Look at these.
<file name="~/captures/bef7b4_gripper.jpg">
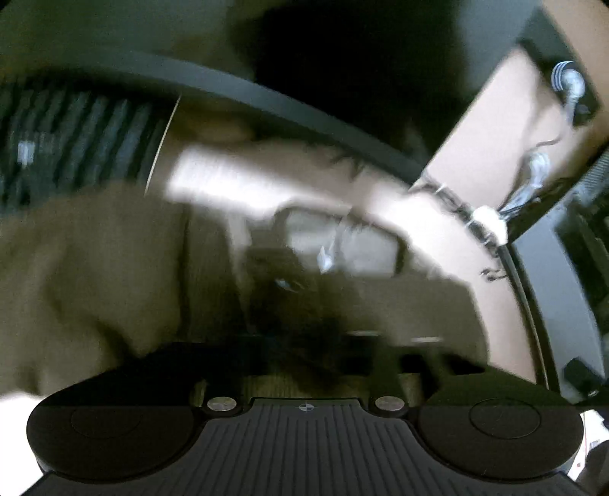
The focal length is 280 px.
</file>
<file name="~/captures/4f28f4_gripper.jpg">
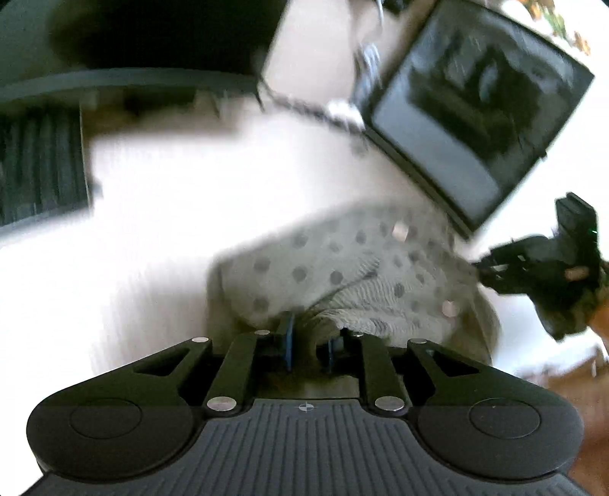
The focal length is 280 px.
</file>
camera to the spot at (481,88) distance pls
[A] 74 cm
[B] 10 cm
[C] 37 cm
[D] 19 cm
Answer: [C] 37 cm
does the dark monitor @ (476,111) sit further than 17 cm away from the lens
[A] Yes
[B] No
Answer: [A] Yes
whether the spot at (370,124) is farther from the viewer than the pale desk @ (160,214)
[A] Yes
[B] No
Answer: [A] Yes
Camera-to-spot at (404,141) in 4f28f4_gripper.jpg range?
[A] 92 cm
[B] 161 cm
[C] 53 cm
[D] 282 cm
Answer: [C] 53 cm
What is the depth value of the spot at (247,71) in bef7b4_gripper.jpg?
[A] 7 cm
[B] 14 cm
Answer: [B] 14 cm
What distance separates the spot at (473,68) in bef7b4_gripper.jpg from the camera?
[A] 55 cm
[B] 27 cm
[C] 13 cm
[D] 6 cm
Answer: [C] 13 cm
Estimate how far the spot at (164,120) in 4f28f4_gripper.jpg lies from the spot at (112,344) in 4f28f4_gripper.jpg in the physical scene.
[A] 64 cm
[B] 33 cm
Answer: [B] 33 cm
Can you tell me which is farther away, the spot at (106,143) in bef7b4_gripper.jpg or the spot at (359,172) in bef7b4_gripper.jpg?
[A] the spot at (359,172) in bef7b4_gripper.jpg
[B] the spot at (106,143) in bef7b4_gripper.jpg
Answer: [A] the spot at (359,172) in bef7b4_gripper.jpg
